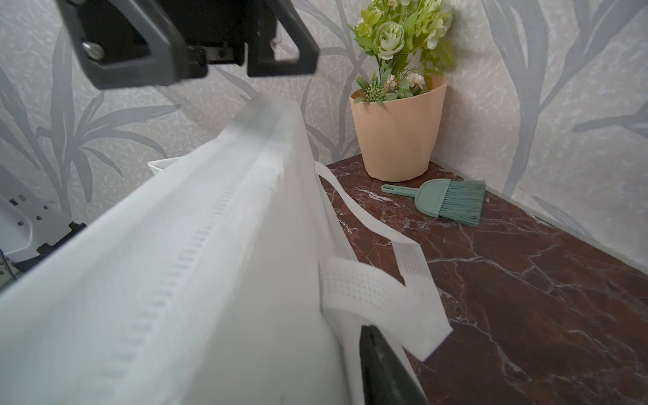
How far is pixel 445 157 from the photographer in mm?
591

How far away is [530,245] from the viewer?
1.125 ft

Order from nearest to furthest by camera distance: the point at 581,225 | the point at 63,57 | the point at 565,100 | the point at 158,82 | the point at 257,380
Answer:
the point at 257,380
the point at 158,82
the point at 565,100
the point at 581,225
the point at 63,57

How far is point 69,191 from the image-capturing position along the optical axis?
59.2 centimetres

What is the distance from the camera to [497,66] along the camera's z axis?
411mm

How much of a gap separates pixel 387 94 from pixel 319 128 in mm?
300

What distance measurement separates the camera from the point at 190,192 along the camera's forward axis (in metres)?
0.081

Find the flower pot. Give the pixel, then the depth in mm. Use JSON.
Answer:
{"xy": [397, 133], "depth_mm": 461}

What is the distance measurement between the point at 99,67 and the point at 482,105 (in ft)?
1.882

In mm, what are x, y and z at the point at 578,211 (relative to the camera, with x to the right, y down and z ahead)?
(414, 11, 359)

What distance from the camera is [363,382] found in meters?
0.078

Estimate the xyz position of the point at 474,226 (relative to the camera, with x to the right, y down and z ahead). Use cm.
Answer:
(27.1, 3.7, 39.3)

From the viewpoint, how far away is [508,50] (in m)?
0.386

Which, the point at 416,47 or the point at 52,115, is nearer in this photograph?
the point at 416,47

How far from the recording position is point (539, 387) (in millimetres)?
223

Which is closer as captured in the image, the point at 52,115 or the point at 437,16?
the point at 437,16

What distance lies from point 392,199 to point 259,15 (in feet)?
1.349

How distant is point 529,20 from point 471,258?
13.81 inches
